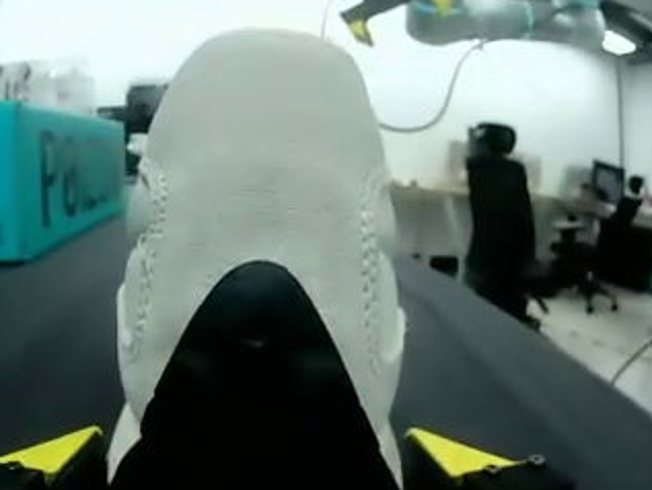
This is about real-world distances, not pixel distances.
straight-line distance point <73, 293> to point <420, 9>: 64.3 centimeters.
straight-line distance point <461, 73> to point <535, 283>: 215.0 centimeters.
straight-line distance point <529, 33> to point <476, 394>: 79.5 centimeters.
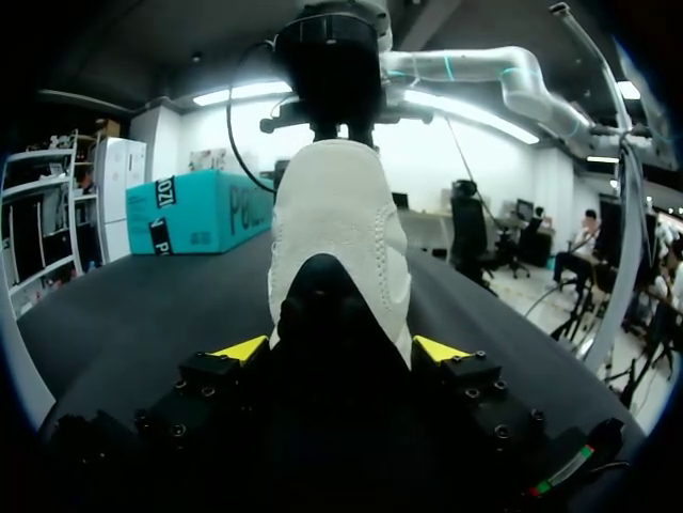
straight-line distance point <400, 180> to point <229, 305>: 328.2 centimeters.
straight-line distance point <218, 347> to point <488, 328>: 21.8 centimeters.
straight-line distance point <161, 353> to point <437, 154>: 372.5 centimeters.
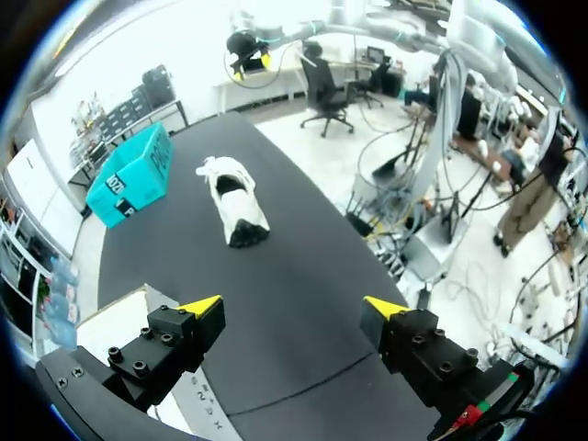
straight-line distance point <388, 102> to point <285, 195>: 415.2 centimeters.
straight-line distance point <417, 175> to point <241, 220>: 95.0 centimeters.
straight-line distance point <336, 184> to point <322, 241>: 132.9 centimeters.
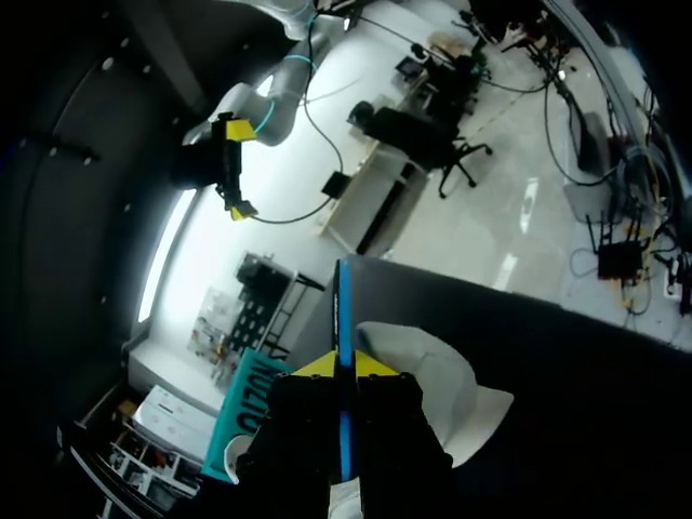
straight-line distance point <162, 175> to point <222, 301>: 194.8 centimeters.
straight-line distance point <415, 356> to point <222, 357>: 364.4 centimeters.
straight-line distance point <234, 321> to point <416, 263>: 228.0 centimeters.
